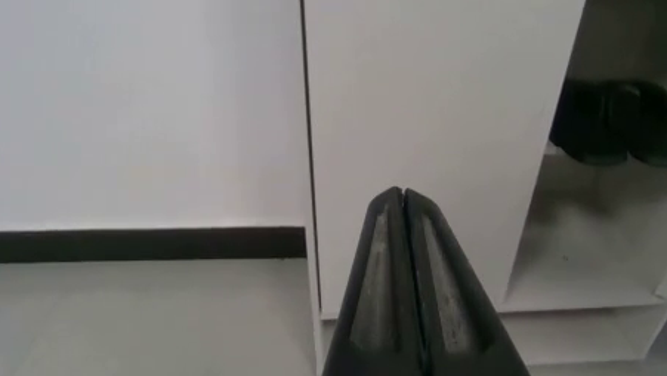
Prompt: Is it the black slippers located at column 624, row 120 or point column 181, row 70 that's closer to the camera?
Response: The black slippers located at column 624, row 120

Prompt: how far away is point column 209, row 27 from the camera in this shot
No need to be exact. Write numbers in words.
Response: Seventy centimetres

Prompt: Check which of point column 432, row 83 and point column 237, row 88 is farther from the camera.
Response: Point column 237, row 88

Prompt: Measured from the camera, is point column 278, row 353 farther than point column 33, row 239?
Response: No

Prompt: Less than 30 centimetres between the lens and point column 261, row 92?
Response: No

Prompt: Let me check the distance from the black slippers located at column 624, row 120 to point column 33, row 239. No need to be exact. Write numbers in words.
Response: Ninety-six centimetres

